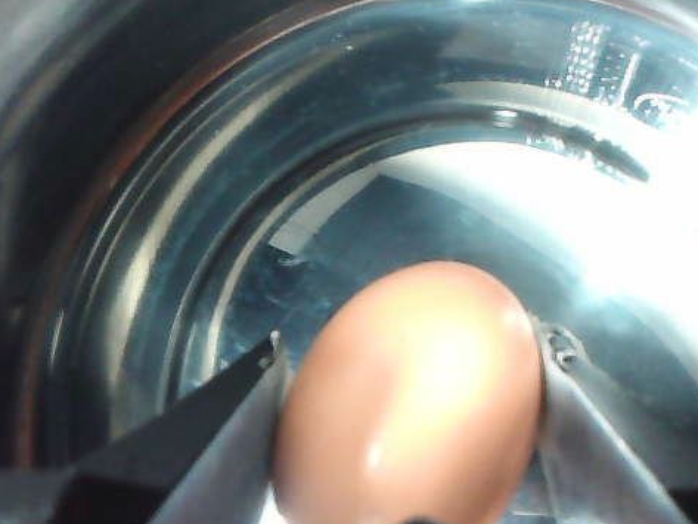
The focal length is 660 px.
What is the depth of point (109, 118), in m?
0.129
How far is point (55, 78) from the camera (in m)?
0.115
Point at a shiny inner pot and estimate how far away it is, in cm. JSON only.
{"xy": [148, 166], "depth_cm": 14.3}
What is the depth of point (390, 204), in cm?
16.7
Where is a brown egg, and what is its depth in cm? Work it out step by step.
Location: (410, 387)
Edge pixels: (277, 452), (544, 376)
Size in pixels = √((544 - 277)² + (452 - 376)²) = 278 px
True size ≈ 4.6 cm
Depth = focal length · true size / size in pixels = 660 · 4.6 / 278 = 10.9 cm
